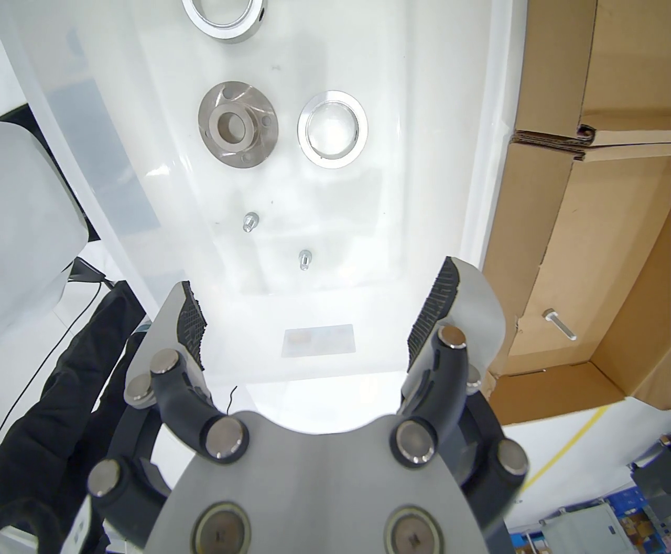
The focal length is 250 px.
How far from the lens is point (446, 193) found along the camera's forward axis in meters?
0.208

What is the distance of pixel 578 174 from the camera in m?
0.197

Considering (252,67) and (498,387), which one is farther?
(498,387)

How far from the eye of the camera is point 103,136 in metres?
0.185

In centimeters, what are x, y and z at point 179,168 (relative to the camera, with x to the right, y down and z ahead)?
(-11.4, -7.9, 19.9)

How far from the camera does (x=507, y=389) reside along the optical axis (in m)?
0.323

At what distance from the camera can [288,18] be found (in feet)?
0.493

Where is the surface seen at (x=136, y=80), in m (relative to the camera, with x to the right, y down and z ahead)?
(-0.129, -0.130, 0.167)

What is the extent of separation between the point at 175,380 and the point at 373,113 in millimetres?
195

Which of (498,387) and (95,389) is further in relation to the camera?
(95,389)

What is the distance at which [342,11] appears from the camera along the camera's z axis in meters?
0.148

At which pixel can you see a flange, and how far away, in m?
(238, 124), 0.167 m

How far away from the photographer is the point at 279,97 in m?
0.173

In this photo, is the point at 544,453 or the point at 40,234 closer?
the point at 40,234

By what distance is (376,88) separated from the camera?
0.558ft

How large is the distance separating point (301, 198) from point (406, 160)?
8.9cm

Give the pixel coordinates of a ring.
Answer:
[332,129]

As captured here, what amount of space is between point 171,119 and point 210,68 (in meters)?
0.047

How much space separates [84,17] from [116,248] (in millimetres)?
162
